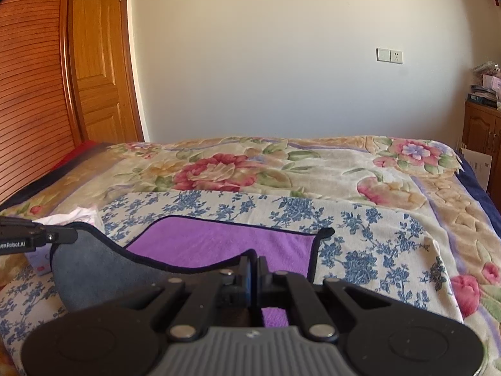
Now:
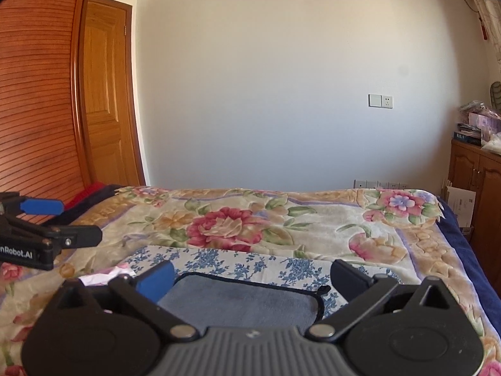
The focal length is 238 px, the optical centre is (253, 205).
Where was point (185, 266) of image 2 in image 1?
[162, 210]
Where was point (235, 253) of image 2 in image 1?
[220, 193]
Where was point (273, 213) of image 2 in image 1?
[271, 158]
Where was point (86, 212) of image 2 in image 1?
[74, 168]
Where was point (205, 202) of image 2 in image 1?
[198, 151]
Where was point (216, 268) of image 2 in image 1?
[196, 210]
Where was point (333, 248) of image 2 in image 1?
[338, 190]
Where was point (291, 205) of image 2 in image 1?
[291, 150]
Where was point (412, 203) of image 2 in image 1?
[427, 152]
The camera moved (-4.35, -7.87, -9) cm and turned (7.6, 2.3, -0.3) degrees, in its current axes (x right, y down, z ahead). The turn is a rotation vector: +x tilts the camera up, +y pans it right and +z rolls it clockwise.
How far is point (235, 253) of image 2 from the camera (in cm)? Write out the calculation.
Same point in image 1: (220, 193)
Lens distortion: small
Without the rotation = (220, 193) rotated by (-7.6, -2.3, 0.3) degrees = (210, 224)
Disparity in y = 224 - 253 = -29 px
Pixels from centre = 224 - 205 = 19 px
Depth = (focal length * move down - pixels from centre * move ahead) / disparity = (238 * (-7.87) - 19 * (-9)) / (-29) = (-1873.06 - (-171)) / (-29) = -1702.06 / (-29) = 58.7 cm
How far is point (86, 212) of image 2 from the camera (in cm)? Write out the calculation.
Same point in image 1: (74, 168)
Lens distortion: too large to triangulate
Depth by eye: about 79.0 cm
